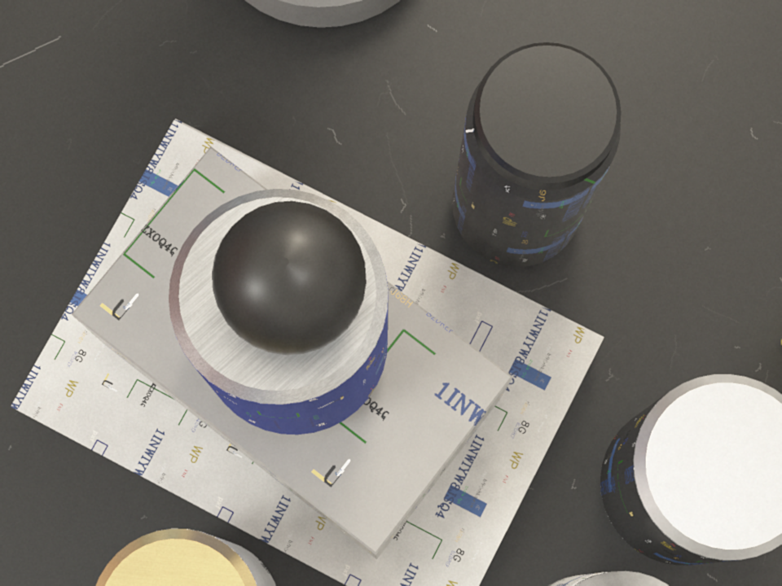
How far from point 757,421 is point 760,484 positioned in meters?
0.03

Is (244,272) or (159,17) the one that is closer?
(244,272)

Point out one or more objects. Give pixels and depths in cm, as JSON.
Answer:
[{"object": "jar", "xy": [533, 152], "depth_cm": 61.0}]

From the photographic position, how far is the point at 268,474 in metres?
0.71

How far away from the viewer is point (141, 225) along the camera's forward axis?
2.390ft

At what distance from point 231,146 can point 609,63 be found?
0.19m

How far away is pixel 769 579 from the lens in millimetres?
732

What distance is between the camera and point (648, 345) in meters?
0.75

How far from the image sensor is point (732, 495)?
0.63 metres

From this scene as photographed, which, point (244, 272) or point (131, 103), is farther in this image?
point (131, 103)

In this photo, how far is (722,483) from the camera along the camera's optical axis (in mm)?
630

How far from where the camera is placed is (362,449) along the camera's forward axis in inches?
24.95

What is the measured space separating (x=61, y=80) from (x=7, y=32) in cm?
3.7

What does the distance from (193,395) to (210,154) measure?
100 mm

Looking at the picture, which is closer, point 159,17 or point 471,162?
point 471,162

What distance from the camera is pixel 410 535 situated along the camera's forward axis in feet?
2.31

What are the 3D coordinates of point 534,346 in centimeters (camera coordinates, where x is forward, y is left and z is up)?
(71.9, -6.5, -2.4)

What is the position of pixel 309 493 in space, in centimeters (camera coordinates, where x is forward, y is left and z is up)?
(63.0, 3.2, -7.9)
